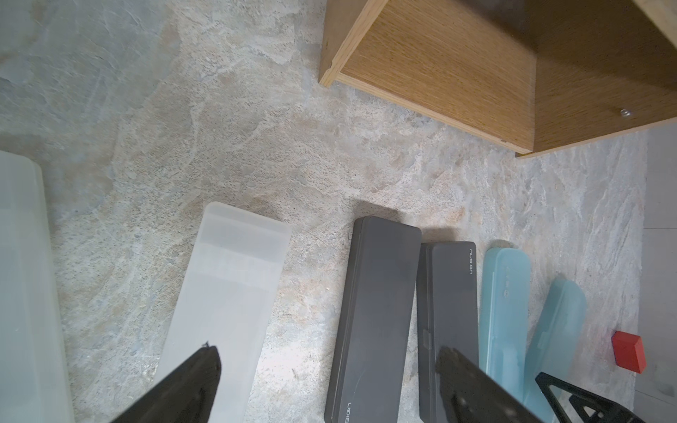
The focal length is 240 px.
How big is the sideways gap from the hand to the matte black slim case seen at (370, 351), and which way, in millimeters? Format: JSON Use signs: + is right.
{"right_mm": 36}
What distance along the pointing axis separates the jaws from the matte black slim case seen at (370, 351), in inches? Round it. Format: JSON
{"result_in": 3}
